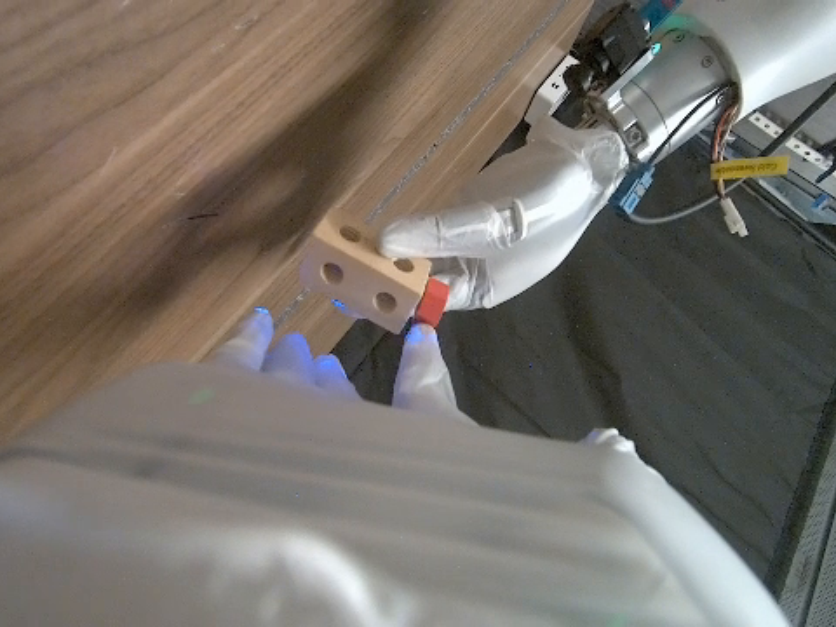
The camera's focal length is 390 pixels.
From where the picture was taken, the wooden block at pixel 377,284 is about 214 millimetres away.
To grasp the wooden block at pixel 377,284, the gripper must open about 34 millimetres.
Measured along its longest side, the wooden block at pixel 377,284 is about 65 millimetres.
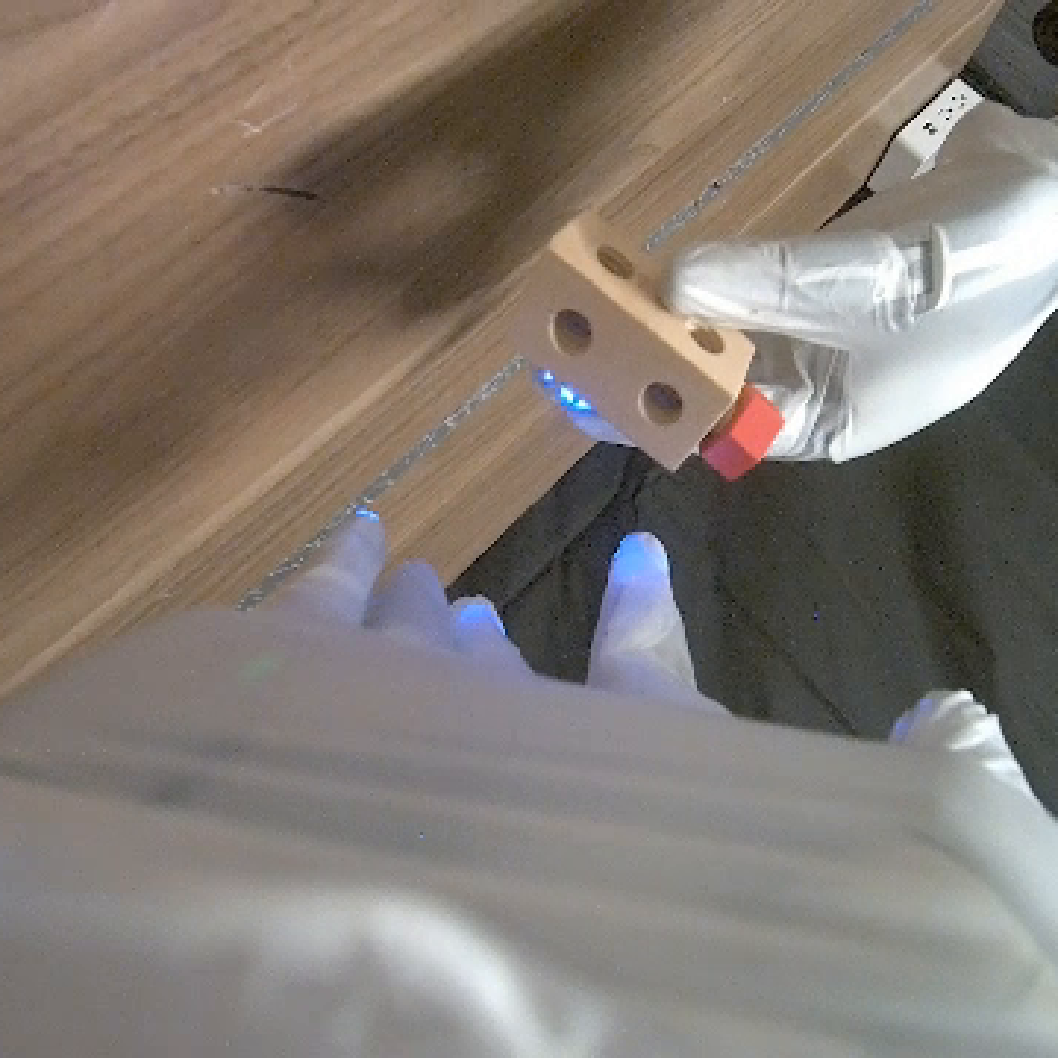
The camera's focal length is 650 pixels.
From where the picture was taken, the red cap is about 184 millimetres away.
